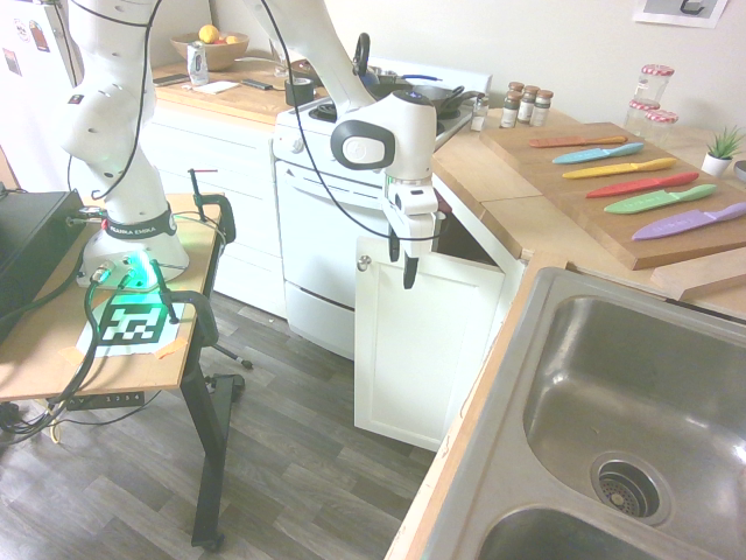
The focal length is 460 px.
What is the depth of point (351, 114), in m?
0.75
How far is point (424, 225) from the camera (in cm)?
78.1
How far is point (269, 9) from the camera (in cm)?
64.3
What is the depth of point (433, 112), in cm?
73.8
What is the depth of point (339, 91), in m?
0.82
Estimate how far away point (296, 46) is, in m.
0.71
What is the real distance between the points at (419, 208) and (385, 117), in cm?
15.5
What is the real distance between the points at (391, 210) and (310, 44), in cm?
32.2
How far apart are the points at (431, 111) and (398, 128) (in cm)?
6.0
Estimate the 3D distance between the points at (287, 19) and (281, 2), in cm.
2.1
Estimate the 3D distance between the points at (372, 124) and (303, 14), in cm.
18.1
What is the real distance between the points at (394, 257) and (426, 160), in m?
0.25
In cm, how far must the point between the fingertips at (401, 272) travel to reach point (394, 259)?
4.1
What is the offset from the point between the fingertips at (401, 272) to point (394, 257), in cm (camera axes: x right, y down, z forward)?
-1.3, -3.2, 2.4
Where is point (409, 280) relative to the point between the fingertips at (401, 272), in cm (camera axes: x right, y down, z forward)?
1.3, 1.7, -4.6
